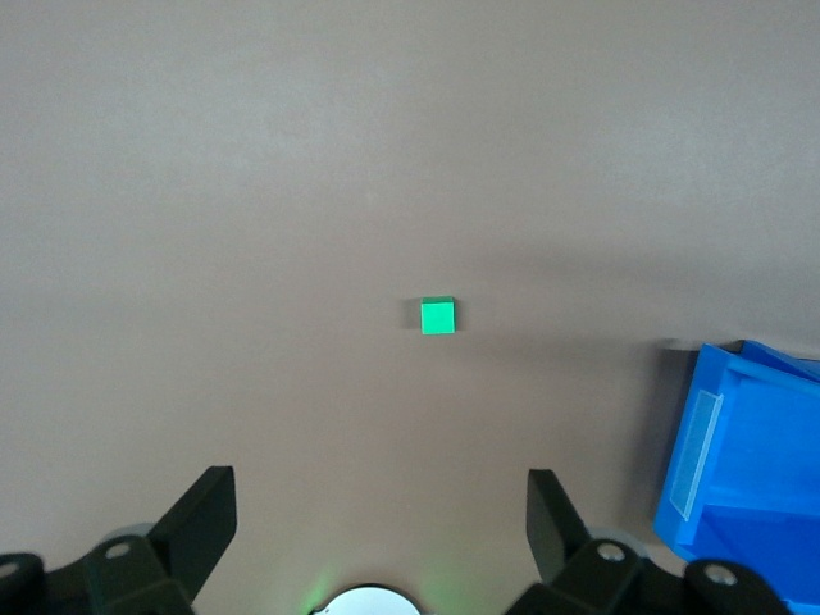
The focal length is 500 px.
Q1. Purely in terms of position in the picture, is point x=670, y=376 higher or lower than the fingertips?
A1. Point x=670, y=376 is higher in the picture.

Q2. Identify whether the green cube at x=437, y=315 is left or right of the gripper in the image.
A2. From what I can see, right.

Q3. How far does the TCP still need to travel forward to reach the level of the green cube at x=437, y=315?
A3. I'd say 36.1 centimetres.

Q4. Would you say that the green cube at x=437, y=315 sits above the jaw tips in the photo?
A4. Yes.

